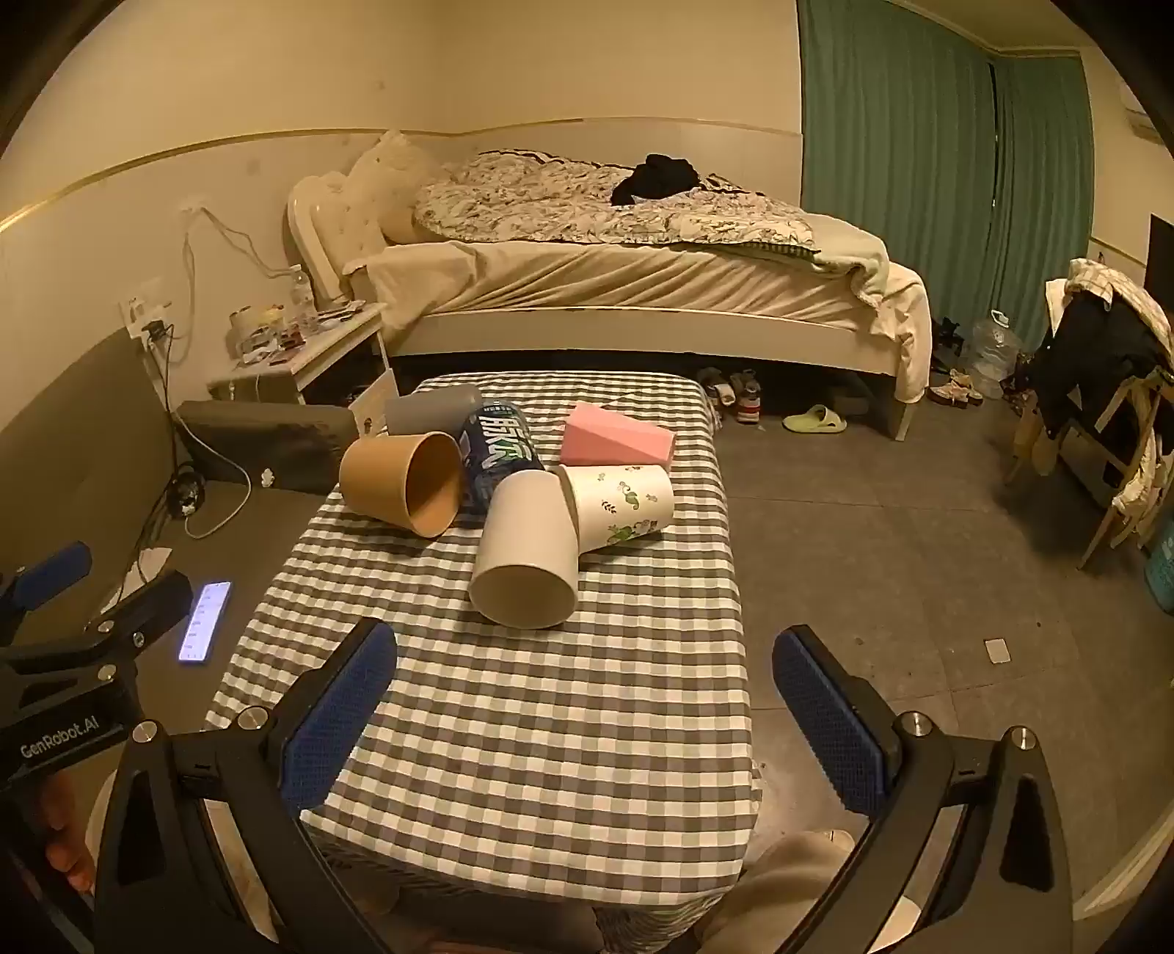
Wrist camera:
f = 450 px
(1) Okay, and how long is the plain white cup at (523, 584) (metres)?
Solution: 0.114
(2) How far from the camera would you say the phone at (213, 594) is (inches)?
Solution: 21.6
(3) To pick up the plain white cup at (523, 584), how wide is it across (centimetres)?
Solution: 6.4
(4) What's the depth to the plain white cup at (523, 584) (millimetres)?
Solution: 275
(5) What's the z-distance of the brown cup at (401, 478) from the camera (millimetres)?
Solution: 324
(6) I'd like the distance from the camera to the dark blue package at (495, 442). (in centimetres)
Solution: 36.6
